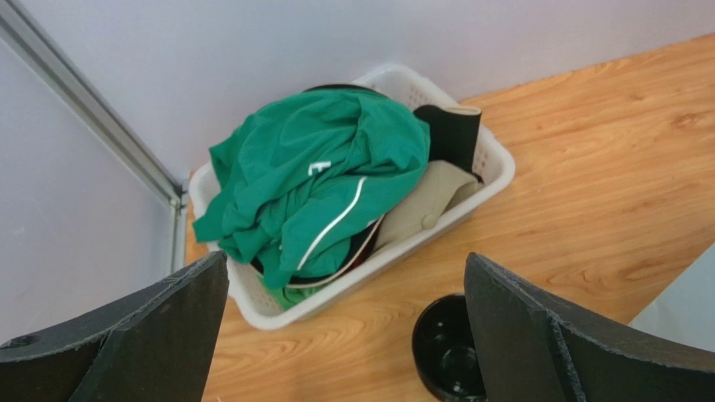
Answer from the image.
What depth does the camera see the cup seen at column 445, row 350 at? Approx. 44 centimetres
What depth does the camera see the point at column 383, row 148 at? Approx. 43 centimetres
What depth does the camera see the point at column 651, row 78 at? Approx. 66 centimetres
What depth does the camera see the point at column 610, row 174 at? Approx. 58 centimetres
What depth does the camera see the point at column 482, row 136 at? Approx. 52 centimetres
What depth does the camera see the point at column 89, row 160 at? Approx. 56 centimetres
Is it the point at column 248, row 344 or the point at column 503, row 39 that's closer to the camera? The point at column 248, row 344
